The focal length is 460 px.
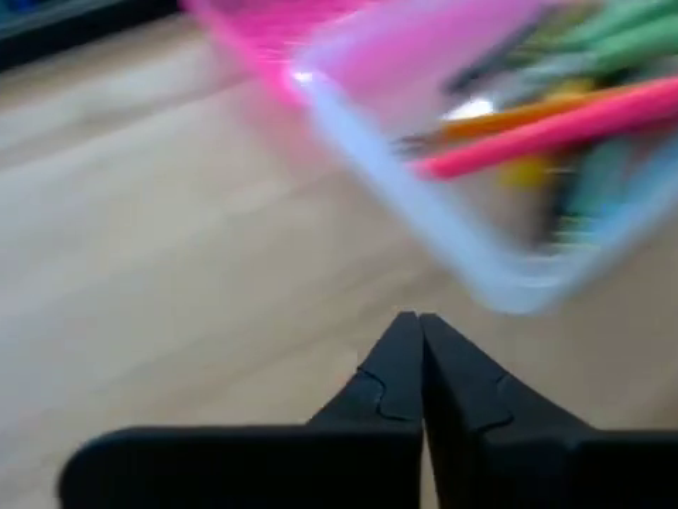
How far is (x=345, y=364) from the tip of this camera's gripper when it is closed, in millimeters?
42

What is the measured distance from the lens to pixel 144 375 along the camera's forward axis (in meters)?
0.152

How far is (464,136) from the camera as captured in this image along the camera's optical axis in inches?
6.62

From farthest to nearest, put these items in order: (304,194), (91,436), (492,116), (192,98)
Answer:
(192,98)
(304,194)
(492,116)
(91,436)

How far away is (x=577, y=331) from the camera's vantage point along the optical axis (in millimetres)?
134

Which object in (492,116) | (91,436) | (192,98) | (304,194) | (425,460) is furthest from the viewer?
(192,98)

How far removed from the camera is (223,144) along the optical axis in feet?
0.712

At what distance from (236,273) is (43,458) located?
7.9 cm

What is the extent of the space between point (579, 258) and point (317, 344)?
0.276 feet

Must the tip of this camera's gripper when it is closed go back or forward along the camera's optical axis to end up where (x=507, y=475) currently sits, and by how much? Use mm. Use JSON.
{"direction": "back", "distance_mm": 59}

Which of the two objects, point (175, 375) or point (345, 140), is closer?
point (175, 375)

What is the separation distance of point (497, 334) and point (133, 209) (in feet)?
0.510

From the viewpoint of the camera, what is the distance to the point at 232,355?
5.95 inches

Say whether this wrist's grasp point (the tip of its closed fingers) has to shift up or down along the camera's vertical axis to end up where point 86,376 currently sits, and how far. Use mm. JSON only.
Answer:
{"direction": "down", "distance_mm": 20}

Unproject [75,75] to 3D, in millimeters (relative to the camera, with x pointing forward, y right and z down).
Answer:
(276, -150, -102)

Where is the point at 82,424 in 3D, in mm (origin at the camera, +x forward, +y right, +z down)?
(146, -78, 52)

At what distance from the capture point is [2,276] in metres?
0.190

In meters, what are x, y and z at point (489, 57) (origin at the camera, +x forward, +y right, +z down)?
(0.214, 0.072, -0.095)

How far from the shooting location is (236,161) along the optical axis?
20.9cm

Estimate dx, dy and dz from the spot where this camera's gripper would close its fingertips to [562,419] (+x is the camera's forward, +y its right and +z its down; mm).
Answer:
(-51, 8, 1)

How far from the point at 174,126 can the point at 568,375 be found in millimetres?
206

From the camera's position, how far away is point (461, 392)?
2.62 inches

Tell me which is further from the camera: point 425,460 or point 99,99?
point 99,99

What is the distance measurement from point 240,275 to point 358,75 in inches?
3.81

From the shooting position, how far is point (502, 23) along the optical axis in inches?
8.55

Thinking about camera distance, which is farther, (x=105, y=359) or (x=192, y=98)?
(x=192, y=98)

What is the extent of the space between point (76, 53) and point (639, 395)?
13.33 inches
